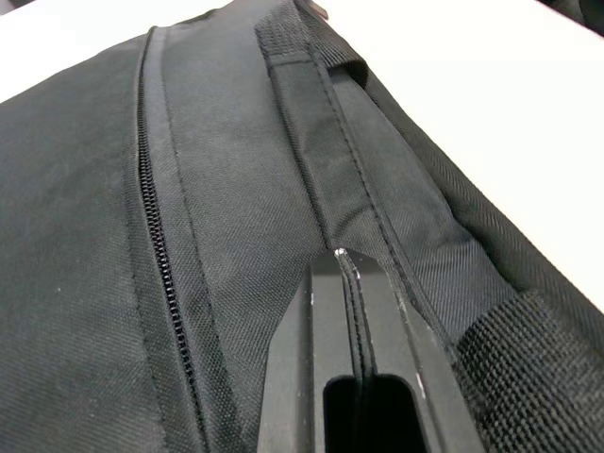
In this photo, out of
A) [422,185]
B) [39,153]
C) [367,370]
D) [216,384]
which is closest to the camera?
[367,370]

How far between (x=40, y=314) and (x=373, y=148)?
0.113m

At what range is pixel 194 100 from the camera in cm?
15.0

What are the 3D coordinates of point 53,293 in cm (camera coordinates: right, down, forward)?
(-7.4, 2.1, 11.0)

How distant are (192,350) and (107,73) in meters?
0.173

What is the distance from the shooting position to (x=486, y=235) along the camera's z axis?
0.349 feet

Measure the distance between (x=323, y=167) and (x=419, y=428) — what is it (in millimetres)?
80

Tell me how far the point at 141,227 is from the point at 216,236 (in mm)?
24

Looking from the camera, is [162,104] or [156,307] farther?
[162,104]

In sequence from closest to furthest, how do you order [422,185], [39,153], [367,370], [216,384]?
[367,370]
[216,384]
[422,185]
[39,153]

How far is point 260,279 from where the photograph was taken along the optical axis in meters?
0.096

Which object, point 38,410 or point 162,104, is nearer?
point 38,410

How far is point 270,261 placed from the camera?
10.0 centimetres

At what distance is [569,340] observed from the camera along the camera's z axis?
71 mm

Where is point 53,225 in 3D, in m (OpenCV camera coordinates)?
(-0.090, 0.000, 0.133)

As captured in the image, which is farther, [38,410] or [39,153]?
[39,153]

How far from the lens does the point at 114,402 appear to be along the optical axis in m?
0.084

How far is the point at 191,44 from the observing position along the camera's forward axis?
188 mm

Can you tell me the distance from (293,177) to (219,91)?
60 millimetres

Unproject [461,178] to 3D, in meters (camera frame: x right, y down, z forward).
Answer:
(0.052, -0.015, 0.120)

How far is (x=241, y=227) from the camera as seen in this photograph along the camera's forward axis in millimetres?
107

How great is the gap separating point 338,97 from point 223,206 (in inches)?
2.52

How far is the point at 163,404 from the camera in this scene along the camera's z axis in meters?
0.081
